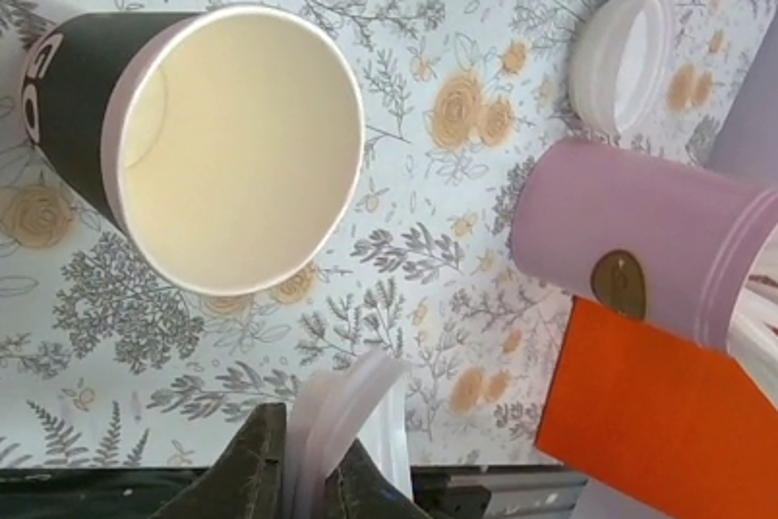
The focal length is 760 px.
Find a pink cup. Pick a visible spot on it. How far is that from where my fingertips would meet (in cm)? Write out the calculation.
Where the fingertips would meet: pixel (303, 430), depth: about 14.9 cm
Pink cup: pixel (658, 239), depth: about 45.4 cm
Forward = object depth - fingertip depth = 45.4 - 14.9 = 30.5 cm
Right of the fingertips: about 21.1 cm
Down from the fingertips: about -7.8 cm
Straight-line distance = sqrt(forward^2 + right^2 + down^2) = sqrt(30.5^2 + 21.1^2 + (-7.8)^2) = 37.9 cm
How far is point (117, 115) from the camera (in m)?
0.196
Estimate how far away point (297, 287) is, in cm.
41.5
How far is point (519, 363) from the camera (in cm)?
61.4
